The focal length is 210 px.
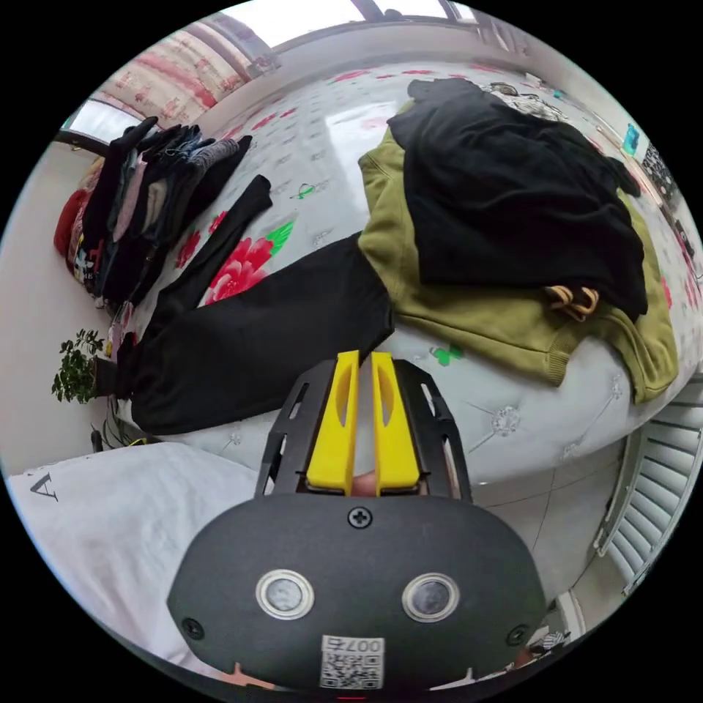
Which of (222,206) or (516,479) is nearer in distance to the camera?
(516,479)

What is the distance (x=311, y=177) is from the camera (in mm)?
267

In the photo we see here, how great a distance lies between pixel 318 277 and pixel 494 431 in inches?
9.37

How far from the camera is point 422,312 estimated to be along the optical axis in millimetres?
183

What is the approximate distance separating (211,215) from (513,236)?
2.005 ft

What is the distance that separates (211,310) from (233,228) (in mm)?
169

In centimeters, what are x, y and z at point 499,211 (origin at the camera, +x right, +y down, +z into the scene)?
(13.9, -14.0, 13.6)

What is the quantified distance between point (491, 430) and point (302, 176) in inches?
18.24

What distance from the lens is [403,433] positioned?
2.82 inches

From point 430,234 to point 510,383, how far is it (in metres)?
0.157

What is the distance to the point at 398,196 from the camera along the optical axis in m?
0.176

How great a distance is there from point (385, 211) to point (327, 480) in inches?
8.98

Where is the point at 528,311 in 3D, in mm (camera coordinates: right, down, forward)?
(165, -44, 151)

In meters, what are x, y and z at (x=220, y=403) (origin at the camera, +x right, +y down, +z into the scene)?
(-0.192, 0.065, 0.258)

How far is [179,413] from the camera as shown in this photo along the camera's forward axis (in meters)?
0.288

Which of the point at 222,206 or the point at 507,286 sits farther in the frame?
the point at 222,206

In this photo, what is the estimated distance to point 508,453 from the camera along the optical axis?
0.150 meters

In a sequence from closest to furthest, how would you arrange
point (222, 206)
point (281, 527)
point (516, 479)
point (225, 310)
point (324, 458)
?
point (281, 527), point (324, 458), point (516, 479), point (225, 310), point (222, 206)

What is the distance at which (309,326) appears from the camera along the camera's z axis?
21.5 cm

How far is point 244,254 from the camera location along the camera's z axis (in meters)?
0.290

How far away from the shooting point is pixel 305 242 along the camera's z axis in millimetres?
248

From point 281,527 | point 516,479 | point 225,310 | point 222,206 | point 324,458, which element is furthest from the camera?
point 222,206

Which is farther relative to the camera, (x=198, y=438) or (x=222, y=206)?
(x=222, y=206)
